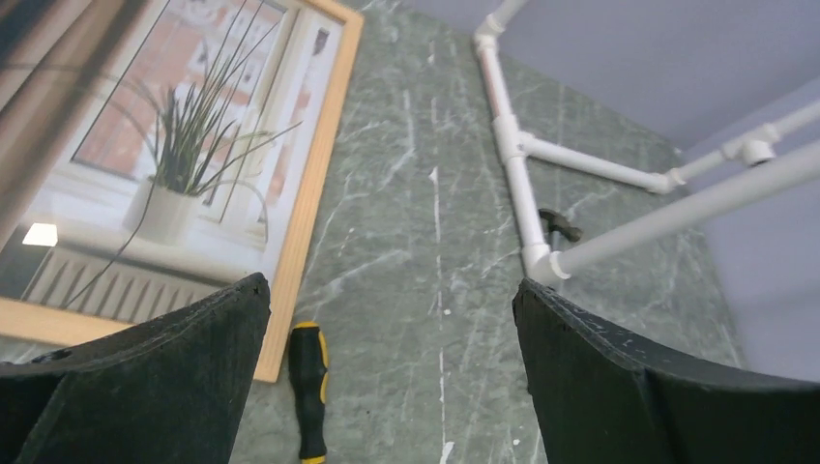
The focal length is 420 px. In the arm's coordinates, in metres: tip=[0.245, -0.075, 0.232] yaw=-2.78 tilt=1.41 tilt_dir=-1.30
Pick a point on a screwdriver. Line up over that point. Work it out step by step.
Screwdriver: at (308, 362)
Where the gripper would land: (258, 376)
Error right in the picture ~ 0.030 m
Error up in the picture ~ 0.009 m
Picture right, in the arm's axes = (cos(yaw), sin(yaw)) = (cos(-2.78), sin(-2.78)) = (-0.935, -0.354)
Picture up, in the arm's axes = (-sin(yaw), cos(yaw)) = (0.354, -0.935)
Move = error right * picture right + error up * picture up = 0.030 * (-0.935, -0.354) + 0.009 * (0.354, -0.935) = (-0.025, -0.019) m
Target = tip + move = (0.245, -0.075) + (-0.025, -0.019) = (0.220, -0.094) m
Distance to move = sqrt((-0.025)**2 + (-0.019)**2) = 0.031 m
Already lined up (within 0.02 m)? 0.031 >= 0.02, so no
